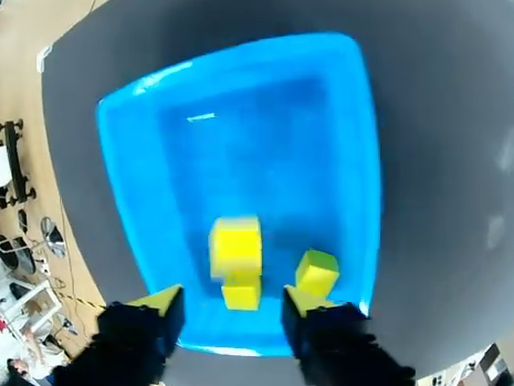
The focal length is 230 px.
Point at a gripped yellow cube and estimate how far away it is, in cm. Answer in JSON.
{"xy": [234, 239], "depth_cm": 19.6}
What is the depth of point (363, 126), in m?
0.11
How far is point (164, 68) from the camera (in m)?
0.18
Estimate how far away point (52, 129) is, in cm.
23.5
